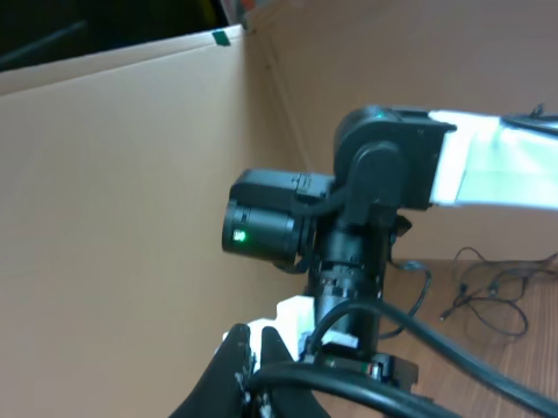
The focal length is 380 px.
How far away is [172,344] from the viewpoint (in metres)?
0.76

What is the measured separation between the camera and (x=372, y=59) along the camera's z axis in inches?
36.27

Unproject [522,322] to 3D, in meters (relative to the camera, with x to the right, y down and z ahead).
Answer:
(0.483, 0.225, 0.770)

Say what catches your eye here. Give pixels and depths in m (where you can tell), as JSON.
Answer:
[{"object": "cardboard wall", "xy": [61, 199], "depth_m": 0.610}, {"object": "black cable", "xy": [352, 389]}]

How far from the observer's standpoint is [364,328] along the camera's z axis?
0.823ft

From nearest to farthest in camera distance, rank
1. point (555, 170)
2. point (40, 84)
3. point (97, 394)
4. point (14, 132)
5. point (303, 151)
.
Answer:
point (555, 170)
point (14, 132)
point (40, 84)
point (97, 394)
point (303, 151)

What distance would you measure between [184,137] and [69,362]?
1.593 feet

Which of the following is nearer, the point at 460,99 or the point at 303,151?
the point at 460,99

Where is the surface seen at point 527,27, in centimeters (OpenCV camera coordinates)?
(47.6, -35.0, 74.5)

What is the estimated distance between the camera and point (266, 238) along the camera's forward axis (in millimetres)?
277

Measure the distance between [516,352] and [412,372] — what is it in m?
0.60

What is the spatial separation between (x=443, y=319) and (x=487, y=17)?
2.082 feet

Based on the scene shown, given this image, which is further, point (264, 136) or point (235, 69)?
point (264, 136)

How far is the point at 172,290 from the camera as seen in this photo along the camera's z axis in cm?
76.9

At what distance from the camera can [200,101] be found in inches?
33.83

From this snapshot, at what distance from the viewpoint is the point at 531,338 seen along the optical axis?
730mm

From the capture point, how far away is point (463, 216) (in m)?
0.97

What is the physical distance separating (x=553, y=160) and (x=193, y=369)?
2.495ft
